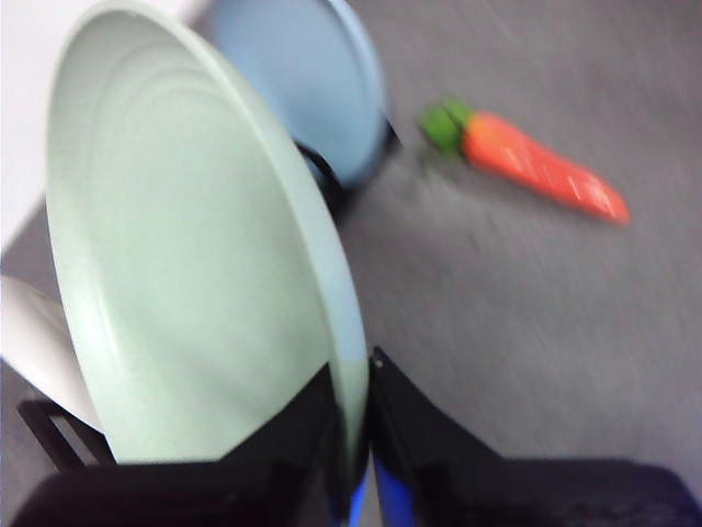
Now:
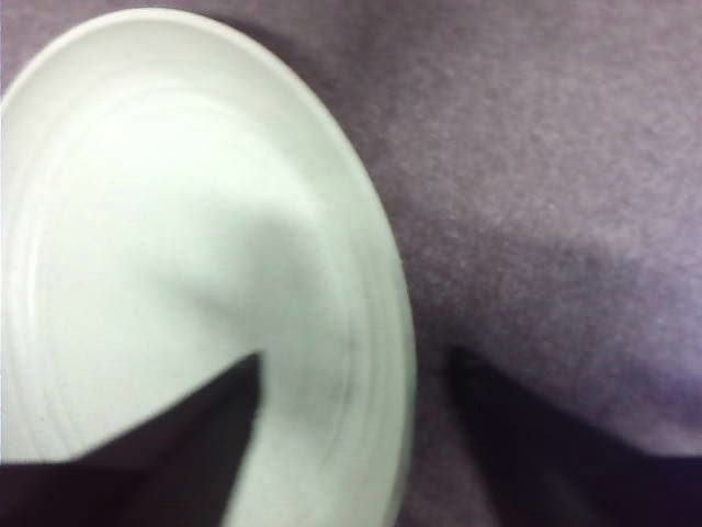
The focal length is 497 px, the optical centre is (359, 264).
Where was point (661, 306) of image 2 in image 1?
out of view
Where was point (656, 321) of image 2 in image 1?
out of view
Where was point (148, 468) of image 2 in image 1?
on the gripper
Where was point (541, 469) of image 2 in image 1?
on the gripper
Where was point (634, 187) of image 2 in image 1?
out of view
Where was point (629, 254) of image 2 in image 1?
out of view
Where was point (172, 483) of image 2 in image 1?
on the gripper
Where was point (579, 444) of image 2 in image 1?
on the gripper
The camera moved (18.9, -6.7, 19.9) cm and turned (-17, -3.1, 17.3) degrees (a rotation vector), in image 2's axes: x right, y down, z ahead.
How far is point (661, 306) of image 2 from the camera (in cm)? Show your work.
Same point in image 1: out of view, so can't triangulate
Estimated depth ≈ 11.1 cm
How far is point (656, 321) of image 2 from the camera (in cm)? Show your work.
Same point in image 1: out of view, so can't triangulate
Estimated depth ≈ 11.1 cm
